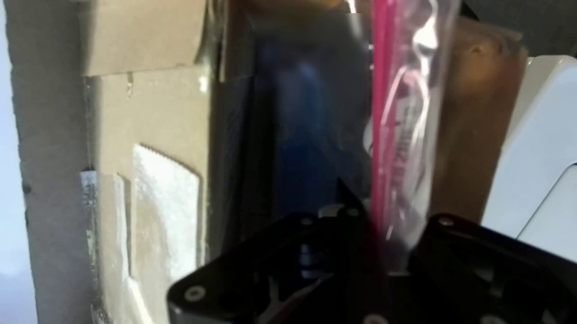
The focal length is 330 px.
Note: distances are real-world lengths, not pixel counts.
point-to-point distance the spot at pixel (468, 222)–the spot at pixel (89, 136): 18.2 centimetres
distant one of the spot at pixel (539, 114), the spot at pixel (89, 136): the spot at pixel (539, 114)
the spot at pixel (468, 222) depth from viewpoint: 11.9 centimetres
the spot at pixel (70, 303) z distance from camera: 19.2 centimetres
